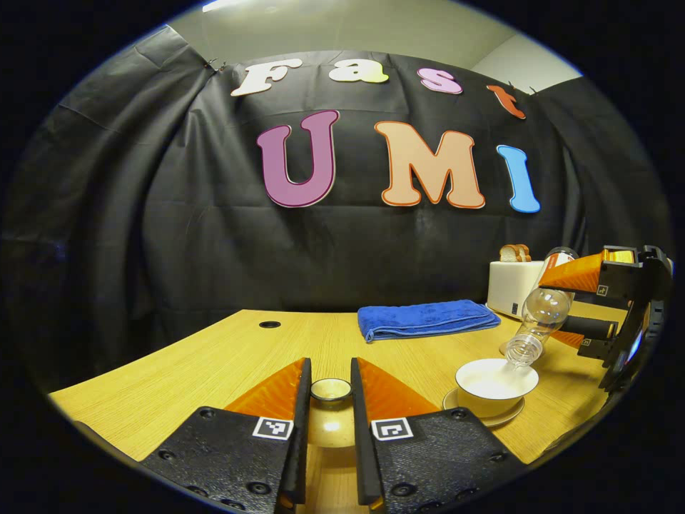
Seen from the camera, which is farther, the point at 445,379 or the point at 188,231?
the point at 188,231

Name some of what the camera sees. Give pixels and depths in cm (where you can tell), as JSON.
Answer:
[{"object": "folded blue towel", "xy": [426, 318], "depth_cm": 52.5}, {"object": "tilted water bottle", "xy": [536, 320]}, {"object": "teacup", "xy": [494, 385]}, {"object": "white toaster", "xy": [513, 285], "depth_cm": 47.9}, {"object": "black booth wall", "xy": [162, 235], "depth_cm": 47.5}]

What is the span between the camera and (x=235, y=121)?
628 millimetres

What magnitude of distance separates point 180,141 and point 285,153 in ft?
1.17

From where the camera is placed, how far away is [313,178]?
624mm

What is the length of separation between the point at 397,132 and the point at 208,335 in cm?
82.8

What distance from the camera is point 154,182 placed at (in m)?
0.44

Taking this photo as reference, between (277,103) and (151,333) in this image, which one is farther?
(277,103)

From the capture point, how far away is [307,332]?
49.6 cm

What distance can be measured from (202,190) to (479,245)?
881 mm

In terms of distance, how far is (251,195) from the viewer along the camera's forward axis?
25.36 inches

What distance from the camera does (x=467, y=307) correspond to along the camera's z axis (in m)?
0.57

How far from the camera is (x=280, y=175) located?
636 millimetres

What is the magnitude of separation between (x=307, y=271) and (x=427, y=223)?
0.39 metres

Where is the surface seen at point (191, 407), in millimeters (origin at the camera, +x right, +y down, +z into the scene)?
(-164, 190, 156)

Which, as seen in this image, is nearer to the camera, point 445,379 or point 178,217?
point 445,379

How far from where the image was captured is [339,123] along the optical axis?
633mm

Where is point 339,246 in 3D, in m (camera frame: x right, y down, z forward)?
(-0.009, -0.034, 0.660)
